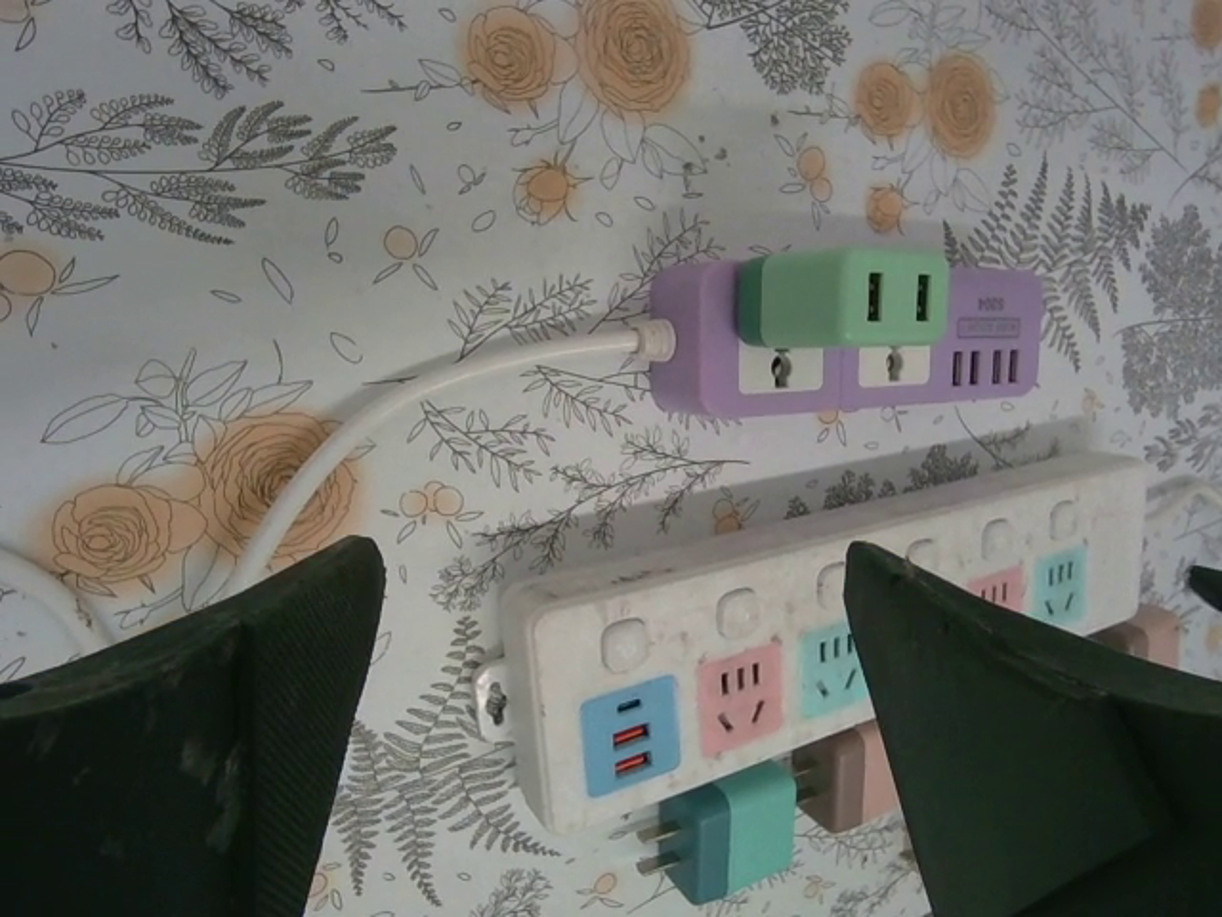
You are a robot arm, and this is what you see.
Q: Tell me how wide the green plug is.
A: 24 mm
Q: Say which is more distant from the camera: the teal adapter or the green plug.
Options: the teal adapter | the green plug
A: the teal adapter
